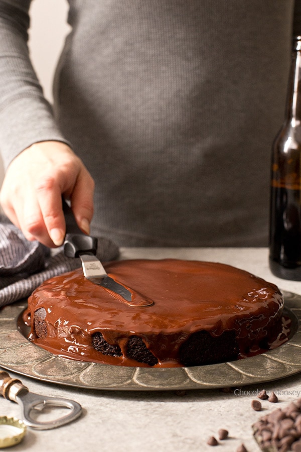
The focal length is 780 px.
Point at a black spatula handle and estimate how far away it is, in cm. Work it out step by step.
Location: (76, 236)
Edges: (61, 198), (83, 252)
Apparent span = √((83 − 61)² + (252 − 198)²) = 58 px
Physical span ≈ 5.6 cm
Distance = focal length × physical span / apparent span = 780 × 5.6 / 58 = 75.3 cm
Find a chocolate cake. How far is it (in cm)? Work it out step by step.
Location: (158, 327)
Edges: (24, 317), (281, 311)
Apparent span = √((281 − 24)² + (317 − 311)²) = 257 px
Physical span ≈ 20.5 cm
Distance = focal length × physical span / apparent span = 780 × 20.5 / 257 = 62.2 cm
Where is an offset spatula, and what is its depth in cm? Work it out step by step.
Location: (91, 261)
Edges: (62, 200), (130, 305)
Apparent span = √((130 − 62)² + (305 − 200)²) = 125 px
Physical span ≈ 11.9 cm
Distance = focal length × physical span / apparent span = 780 × 11.9 / 125 = 74.3 cm
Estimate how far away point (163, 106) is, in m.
0.955
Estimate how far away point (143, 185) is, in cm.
98.9
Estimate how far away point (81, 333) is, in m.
0.612
